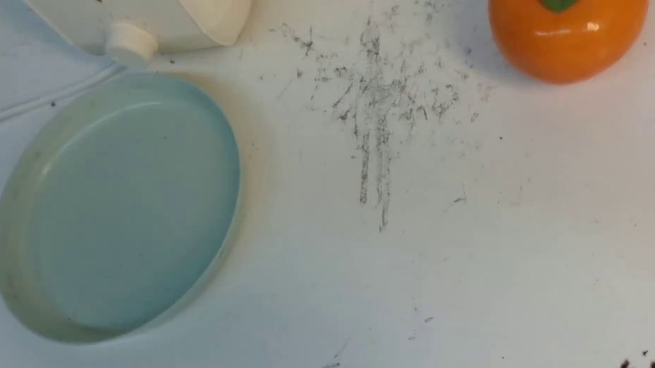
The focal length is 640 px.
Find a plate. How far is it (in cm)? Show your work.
Position in the image: (116, 210)
Endpoints: (13, 312), (222, 111)
Size in pixels = sqrt((222 - 13)**2 + (312 - 111)**2) = 290 px
Physical size ~ 18.6 cm
Distance from the camera = focal length * physical size / size in pixels = 640 * 18.6 / 290 = 41.0 cm
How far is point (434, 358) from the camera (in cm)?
33.5
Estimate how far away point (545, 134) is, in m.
0.357
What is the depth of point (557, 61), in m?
0.327
